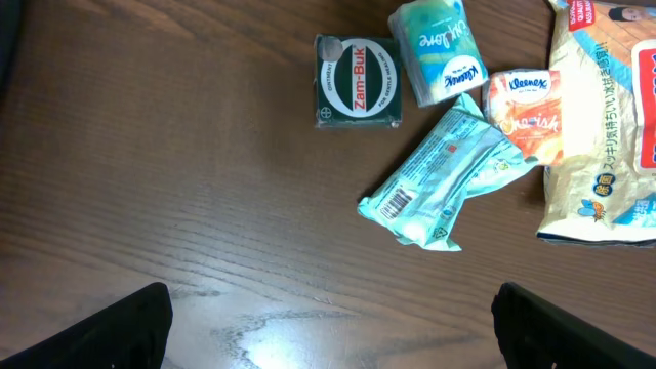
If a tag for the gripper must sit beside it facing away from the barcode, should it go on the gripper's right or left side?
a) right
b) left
b
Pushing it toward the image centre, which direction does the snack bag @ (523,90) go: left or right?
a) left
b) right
a
